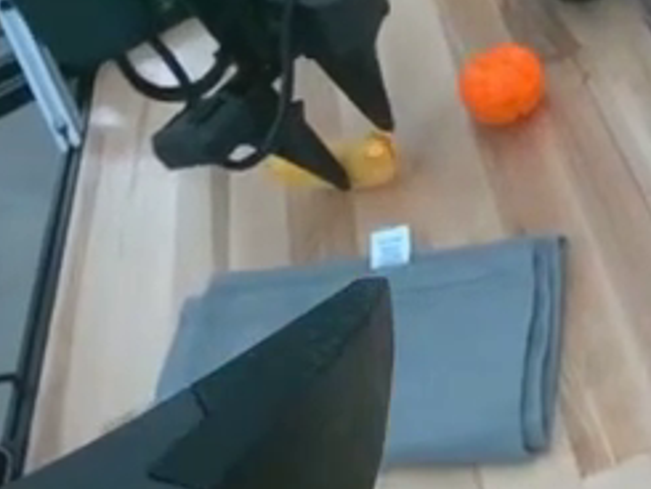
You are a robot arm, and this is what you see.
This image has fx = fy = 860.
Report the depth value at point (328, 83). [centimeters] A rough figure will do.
about 64 centimeters

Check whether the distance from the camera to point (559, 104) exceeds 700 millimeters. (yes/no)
no

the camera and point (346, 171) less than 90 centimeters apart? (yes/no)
yes

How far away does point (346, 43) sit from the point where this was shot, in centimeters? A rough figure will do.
about 46 centimeters

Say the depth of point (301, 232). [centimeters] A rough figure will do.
about 56 centimeters

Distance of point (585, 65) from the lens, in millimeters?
about 508 millimeters

